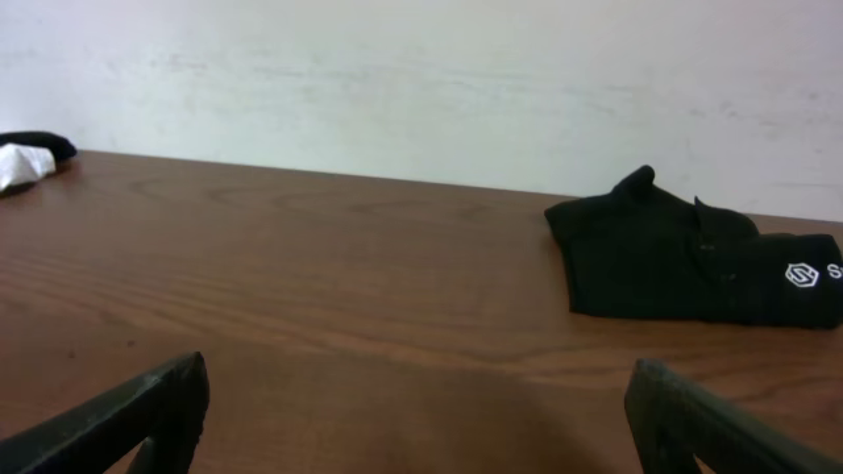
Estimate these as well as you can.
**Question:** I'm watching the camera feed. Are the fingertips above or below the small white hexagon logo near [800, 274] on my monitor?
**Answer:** The fingertips appear below the small white hexagon logo near [800, 274] in the picture.

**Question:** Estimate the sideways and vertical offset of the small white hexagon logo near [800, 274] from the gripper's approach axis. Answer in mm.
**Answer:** The gripper should go 323 millimetres right and 108 millimetres down.

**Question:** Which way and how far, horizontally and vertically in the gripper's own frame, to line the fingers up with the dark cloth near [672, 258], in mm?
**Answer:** In the end effector's frame, pointing the fingers straight at the dark cloth near [672, 258] calls for a shift of 241 millimetres right and 118 millimetres down.

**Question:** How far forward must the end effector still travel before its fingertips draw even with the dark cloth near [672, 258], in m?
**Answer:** The dark cloth near [672, 258]: 0.29 metres.

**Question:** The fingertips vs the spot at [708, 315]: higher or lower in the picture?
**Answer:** The fingertips are lower in the picture.

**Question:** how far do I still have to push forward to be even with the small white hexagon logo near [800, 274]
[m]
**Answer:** About 0.24 metres, forward only.

